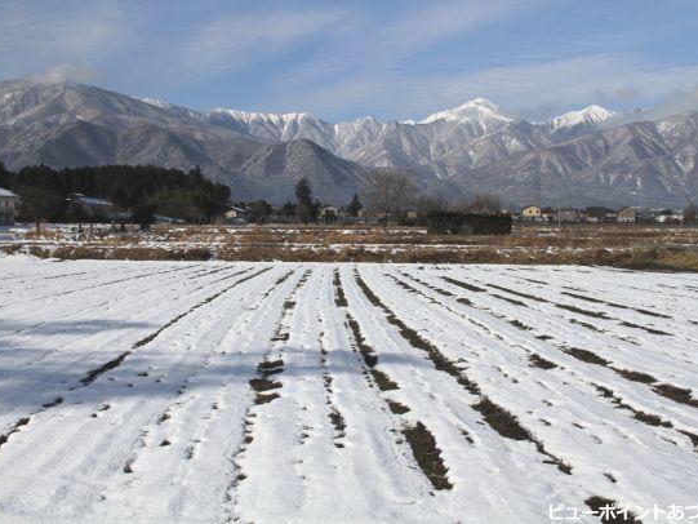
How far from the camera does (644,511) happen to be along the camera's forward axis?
459 cm

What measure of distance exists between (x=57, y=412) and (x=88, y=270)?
21.8 m

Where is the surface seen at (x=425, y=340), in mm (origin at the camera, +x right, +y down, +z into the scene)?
(1388, 1423, 11187)

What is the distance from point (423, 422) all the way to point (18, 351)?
679 cm

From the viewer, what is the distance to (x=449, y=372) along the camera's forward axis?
28.8 ft

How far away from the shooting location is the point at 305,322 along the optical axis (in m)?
13.1

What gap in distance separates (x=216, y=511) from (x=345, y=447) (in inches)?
63.2

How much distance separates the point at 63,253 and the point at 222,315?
1068 inches

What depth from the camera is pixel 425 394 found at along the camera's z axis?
24.8 feet

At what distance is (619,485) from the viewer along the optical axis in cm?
500

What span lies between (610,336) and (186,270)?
65.5 feet

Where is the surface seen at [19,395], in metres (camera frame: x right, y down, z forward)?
(-3.93, 1.59, 7.30)

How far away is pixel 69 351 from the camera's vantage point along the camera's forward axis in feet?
32.0

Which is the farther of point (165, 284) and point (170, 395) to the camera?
point (165, 284)

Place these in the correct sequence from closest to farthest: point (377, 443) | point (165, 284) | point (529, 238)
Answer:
1. point (377, 443)
2. point (165, 284)
3. point (529, 238)

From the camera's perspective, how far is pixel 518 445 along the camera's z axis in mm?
5895

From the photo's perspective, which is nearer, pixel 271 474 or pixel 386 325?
pixel 271 474

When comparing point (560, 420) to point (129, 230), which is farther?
point (129, 230)

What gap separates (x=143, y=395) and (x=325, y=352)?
3.35 meters

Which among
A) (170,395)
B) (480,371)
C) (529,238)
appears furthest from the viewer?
(529,238)

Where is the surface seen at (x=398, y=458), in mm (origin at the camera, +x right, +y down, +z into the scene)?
(443, 1776, 5541)

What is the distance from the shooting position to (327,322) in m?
13.2

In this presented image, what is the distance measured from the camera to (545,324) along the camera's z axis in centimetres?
1297
